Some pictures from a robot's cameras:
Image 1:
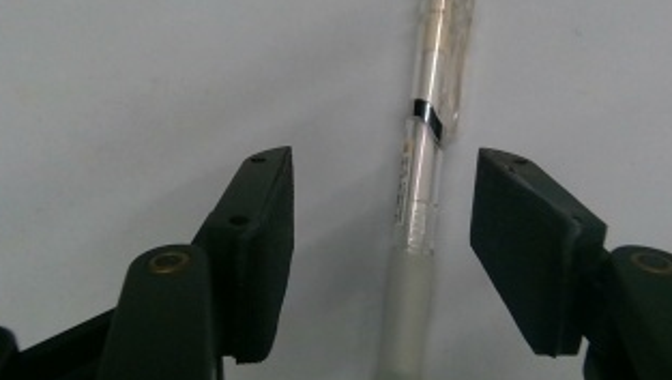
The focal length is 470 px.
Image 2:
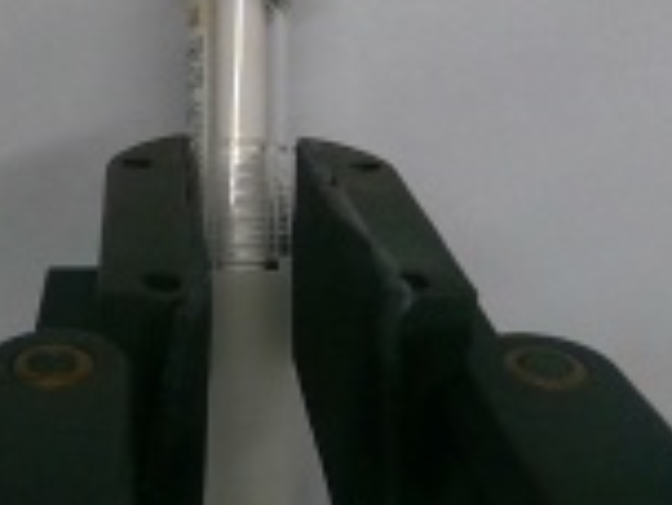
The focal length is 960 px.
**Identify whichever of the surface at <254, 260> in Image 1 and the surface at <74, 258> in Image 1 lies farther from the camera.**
the surface at <74, 258> in Image 1

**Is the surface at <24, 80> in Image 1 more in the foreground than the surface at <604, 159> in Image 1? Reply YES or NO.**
NO

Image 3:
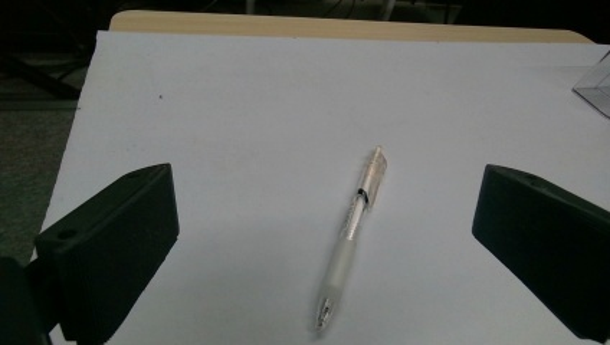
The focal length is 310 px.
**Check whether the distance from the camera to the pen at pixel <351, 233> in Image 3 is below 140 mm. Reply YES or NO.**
NO

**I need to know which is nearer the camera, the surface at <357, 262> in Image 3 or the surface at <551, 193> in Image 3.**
the surface at <551, 193> in Image 3

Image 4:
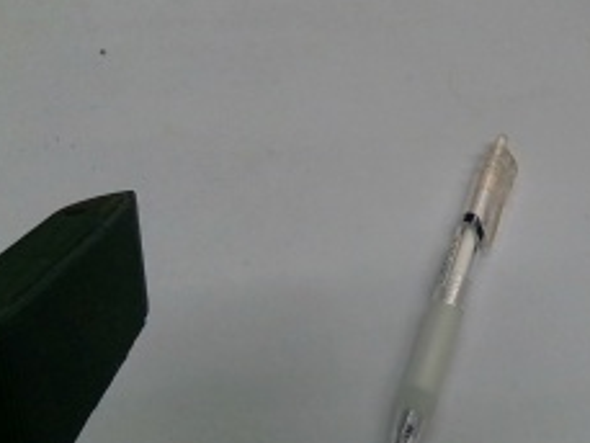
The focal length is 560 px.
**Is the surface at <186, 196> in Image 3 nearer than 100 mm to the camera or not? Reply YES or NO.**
NO

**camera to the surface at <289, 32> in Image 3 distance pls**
406 mm

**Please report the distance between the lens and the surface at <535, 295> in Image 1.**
83 mm

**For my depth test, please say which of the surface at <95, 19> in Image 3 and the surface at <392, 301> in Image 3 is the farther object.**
the surface at <95, 19> in Image 3

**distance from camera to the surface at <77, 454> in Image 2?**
65 mm

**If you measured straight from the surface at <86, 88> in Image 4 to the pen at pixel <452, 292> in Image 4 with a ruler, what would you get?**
177 mm

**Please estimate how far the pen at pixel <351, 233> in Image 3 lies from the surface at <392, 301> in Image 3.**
47 mm

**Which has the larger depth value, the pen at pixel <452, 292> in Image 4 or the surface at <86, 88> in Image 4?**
the surface at <86, 88> in Image 4

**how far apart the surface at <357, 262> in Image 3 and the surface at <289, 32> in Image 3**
324 mm

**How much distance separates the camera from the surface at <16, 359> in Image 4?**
67 mm

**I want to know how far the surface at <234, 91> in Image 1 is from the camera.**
147 mm

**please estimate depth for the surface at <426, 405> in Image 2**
82 mm

